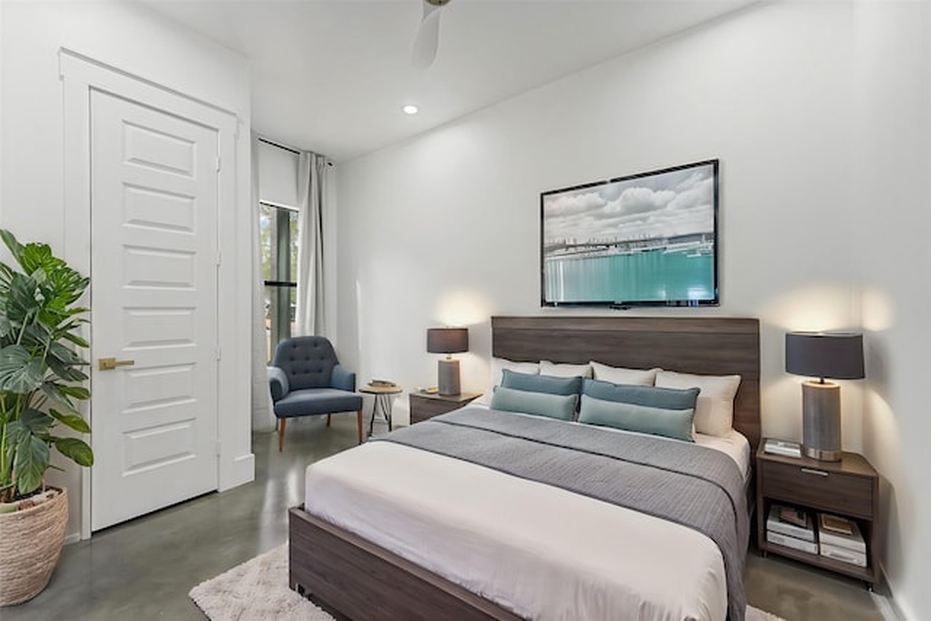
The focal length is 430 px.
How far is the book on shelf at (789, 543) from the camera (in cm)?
230.3
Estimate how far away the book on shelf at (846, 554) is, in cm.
216.8
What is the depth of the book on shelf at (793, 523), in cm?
235.5
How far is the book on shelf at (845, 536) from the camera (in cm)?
221.5
